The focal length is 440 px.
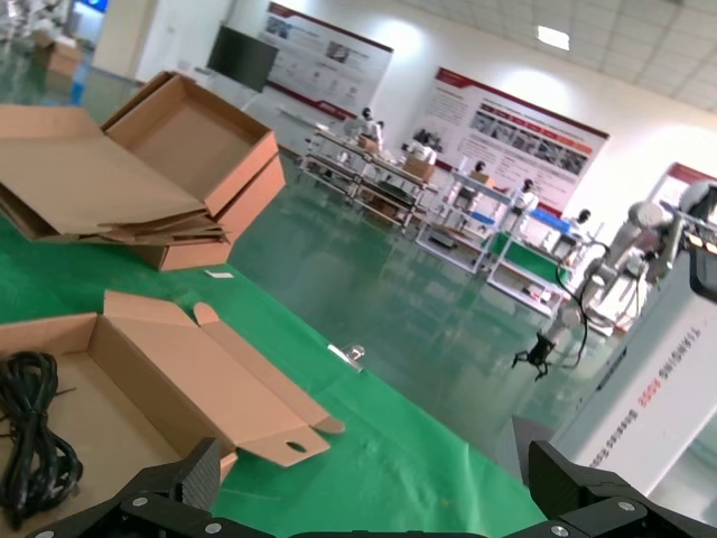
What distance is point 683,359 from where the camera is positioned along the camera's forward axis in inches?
59.64

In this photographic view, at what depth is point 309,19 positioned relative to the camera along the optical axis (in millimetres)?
6997

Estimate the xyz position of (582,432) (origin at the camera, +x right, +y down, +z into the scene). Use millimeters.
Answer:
(874, 638, 1718)

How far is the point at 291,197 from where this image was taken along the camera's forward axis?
536.3cm

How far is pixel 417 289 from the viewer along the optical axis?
433.9 centimetres

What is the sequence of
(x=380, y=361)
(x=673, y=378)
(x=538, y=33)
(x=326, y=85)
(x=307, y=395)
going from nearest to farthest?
(x=307, y=395)
(x=673, y=378)
(x=380, y=361)
(x=538, y=33)
(x=326, y=85)

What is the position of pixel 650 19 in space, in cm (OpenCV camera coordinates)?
(322.8, -279.5, 483.4)

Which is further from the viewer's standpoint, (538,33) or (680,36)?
(538,33)

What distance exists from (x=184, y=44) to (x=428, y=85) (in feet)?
11.806

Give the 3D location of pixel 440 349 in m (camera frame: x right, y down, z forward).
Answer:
(0.579, 0.568, 3.175)

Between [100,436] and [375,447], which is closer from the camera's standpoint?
[100,436]

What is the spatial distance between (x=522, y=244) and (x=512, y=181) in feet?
3.501

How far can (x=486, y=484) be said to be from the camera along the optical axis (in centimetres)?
69.8

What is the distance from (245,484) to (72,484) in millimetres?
180

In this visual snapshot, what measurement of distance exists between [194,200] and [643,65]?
22.156 feet

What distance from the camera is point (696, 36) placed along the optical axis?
4773 mm

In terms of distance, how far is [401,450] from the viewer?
689mm

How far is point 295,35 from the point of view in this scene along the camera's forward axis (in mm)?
7052

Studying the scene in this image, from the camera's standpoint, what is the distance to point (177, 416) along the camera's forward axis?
0.489 m

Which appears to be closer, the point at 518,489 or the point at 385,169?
the point at 518,489

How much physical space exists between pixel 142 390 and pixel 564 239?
6.194m

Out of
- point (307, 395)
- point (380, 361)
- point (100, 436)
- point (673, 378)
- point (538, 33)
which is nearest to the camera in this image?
point (100, 436)

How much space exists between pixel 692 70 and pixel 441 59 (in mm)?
3211
